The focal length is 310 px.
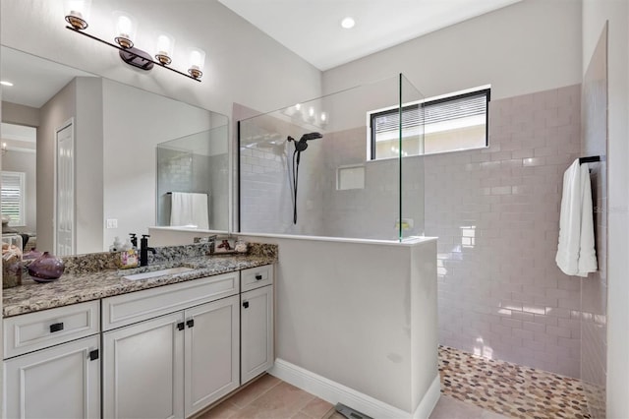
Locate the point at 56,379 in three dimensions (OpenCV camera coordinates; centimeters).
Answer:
(-105, 69, 124)

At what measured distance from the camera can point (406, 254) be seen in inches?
68.1

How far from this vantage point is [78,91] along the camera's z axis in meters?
1.79

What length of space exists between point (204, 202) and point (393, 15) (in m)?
2.32

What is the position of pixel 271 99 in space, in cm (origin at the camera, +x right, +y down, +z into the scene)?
(-43, -111, 309)

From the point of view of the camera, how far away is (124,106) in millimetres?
1986

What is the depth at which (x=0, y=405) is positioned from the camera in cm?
108

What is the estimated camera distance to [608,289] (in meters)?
1.59

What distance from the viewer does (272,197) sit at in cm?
300

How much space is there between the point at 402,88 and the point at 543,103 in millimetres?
1272

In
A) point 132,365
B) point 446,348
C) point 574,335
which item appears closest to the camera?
point 132,365

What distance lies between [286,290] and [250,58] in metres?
2.13

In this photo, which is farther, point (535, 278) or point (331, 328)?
point (535, 278)

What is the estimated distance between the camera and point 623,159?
1.38 m

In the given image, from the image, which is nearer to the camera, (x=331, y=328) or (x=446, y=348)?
(x=331, y=328)

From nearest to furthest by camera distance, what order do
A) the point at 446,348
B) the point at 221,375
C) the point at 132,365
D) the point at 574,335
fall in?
the point at 132,365 → the point at 221,375 → the point at 574,335 → the point at 446,348

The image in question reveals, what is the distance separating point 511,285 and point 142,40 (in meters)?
3.35

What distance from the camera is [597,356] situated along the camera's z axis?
5.96ft

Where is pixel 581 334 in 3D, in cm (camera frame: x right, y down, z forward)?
(197, 93, 226)

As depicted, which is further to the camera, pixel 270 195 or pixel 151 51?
pixel 270 195

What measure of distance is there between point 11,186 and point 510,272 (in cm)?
337

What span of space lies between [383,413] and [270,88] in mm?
2861

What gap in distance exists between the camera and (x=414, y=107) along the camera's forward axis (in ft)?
7.48
